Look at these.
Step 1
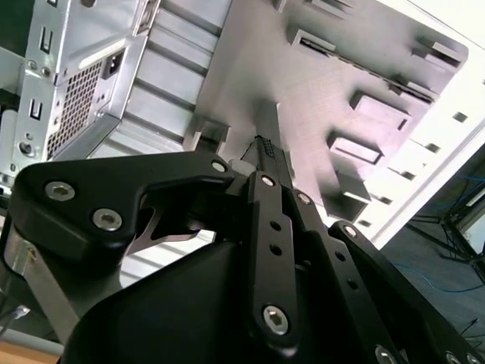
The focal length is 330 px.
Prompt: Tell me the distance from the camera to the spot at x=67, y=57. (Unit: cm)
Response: 15.9 cm

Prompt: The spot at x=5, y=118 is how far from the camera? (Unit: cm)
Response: 17.4 cm

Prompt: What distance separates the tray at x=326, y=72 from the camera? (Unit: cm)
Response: 31.1 cm

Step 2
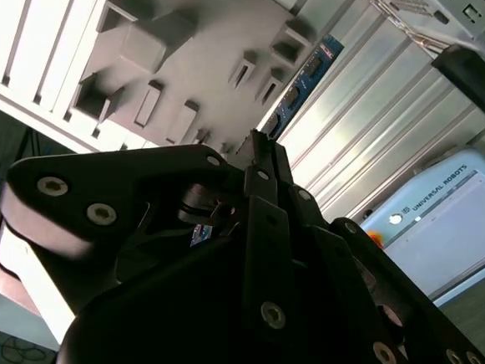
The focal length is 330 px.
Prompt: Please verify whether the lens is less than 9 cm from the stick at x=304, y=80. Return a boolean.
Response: false

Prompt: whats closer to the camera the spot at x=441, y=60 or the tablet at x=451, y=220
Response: the spot at x=441, y=60

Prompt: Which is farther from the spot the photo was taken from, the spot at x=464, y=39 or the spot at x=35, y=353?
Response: the spot at x=35, y=353

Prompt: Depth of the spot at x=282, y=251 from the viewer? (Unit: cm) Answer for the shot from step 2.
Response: 8.7 cm

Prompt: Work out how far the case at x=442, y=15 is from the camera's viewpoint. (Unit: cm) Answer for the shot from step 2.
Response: 19.9 cm

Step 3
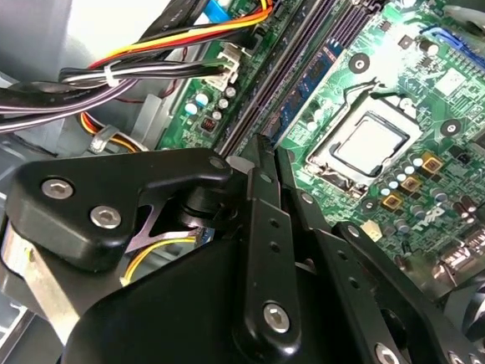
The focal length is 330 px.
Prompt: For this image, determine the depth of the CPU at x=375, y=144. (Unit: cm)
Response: 21.4 cm

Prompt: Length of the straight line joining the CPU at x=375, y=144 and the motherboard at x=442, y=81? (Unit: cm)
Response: 5.1 cm

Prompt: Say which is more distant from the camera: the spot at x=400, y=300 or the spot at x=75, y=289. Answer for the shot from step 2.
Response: the spot at x=400, y=300

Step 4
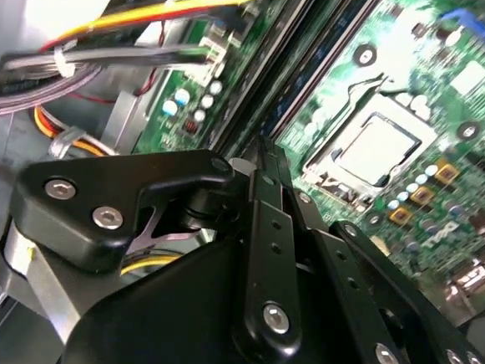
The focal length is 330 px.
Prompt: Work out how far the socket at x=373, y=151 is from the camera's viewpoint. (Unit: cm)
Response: 18.7 cm

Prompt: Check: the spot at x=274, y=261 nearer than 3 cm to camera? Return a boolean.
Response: false

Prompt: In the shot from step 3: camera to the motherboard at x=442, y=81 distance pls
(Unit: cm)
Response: 19.3 cm

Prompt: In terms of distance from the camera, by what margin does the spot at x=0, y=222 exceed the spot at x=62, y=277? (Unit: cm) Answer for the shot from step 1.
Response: 36.1 cm

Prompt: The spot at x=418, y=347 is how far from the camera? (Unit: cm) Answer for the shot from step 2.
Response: 9.2 cm

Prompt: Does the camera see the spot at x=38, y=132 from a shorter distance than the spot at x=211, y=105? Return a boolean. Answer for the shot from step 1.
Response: true

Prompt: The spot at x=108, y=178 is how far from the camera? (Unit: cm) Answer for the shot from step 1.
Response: 8.7 cm

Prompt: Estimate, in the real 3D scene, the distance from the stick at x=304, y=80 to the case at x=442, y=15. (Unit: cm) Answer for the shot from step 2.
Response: 10.8 cm

